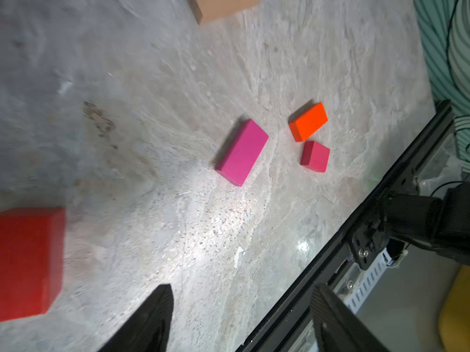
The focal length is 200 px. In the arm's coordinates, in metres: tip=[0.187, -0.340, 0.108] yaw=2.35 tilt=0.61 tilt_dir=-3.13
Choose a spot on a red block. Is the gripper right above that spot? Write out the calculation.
Red block: pixel (21, 262)
Going straight down, the gripper lands at: (192, 231)
Offset right in the picture ≈ -0.108 m
Offset up in the picture ≈ 0.004 m
Picture right, in the arm's axes = (cos(yaw), sin(yaw)) = (cos(2.35), sin(2.35)) = (-0.703, 0.711)
Picture up, in the arm's axes = (-sin(yaw), cos(yaw)) = (-0.711, -0.703)
Move = offset right · picture right + offset up · picture up = -0.108 · (-0.703, 0.711) + 0.004 · (-0.711, -0.703) = (0.073, -0.080) m
Target = tip + move = (0.187, -0.340) + (0.073, -0.080) = (0.260, -0.420) m
Distance to move = √(0.073² + (-0.080)²) = 0.108 m
Lined up (within 0.02 m)? 0.108 ≥ 0.02, so no
